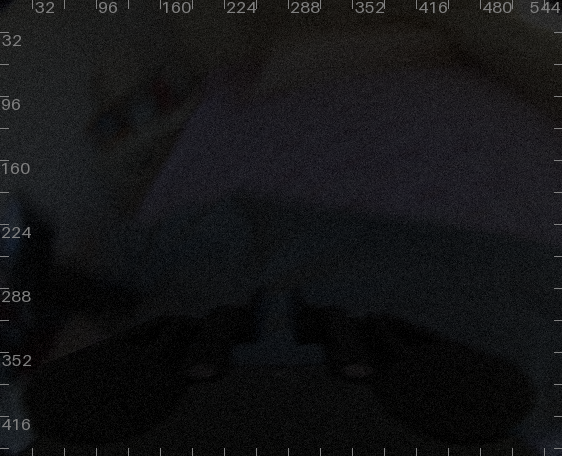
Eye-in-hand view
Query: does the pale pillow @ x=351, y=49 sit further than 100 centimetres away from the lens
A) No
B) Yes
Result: A
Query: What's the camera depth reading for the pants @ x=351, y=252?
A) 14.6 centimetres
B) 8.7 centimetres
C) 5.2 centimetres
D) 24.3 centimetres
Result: D
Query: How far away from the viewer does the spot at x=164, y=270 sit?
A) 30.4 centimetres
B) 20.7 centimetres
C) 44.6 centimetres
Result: A
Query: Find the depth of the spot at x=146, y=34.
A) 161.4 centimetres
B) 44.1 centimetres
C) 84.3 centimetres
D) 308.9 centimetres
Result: C
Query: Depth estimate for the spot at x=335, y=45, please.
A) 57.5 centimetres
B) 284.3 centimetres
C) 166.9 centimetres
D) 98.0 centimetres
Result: A
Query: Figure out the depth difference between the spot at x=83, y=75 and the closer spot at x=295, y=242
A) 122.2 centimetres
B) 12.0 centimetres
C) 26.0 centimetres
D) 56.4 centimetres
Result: D
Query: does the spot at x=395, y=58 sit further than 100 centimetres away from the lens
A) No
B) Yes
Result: A
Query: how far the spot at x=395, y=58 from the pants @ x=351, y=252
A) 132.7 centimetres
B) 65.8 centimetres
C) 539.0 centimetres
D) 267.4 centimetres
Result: B
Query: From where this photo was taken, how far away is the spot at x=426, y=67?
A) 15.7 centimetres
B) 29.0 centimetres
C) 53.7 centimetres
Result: C
